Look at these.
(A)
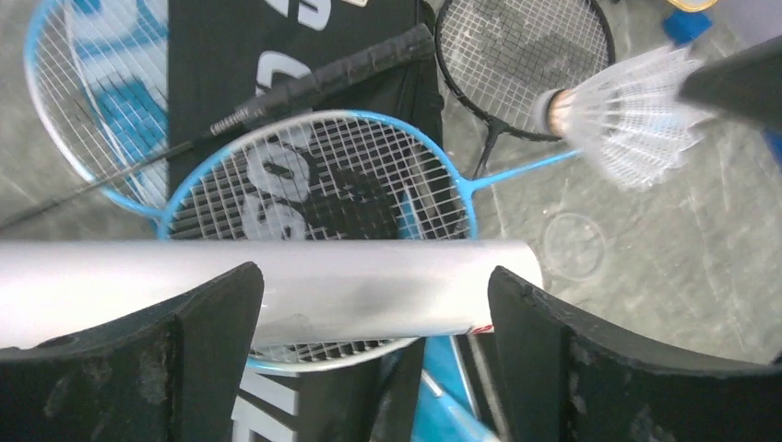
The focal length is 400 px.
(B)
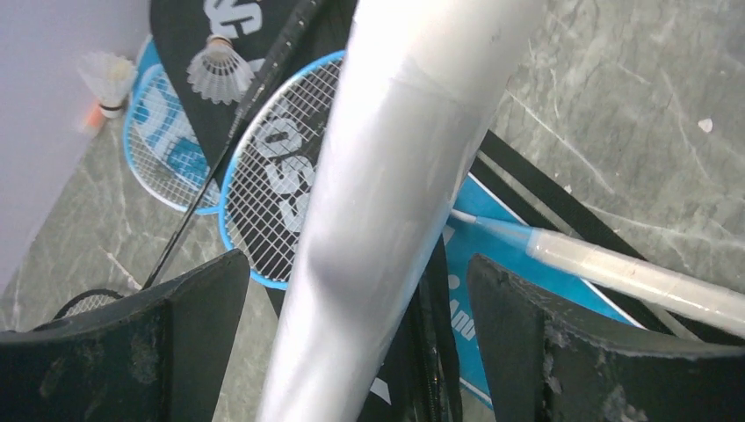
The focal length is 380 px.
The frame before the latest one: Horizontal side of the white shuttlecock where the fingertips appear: left
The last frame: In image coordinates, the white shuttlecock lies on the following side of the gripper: left.
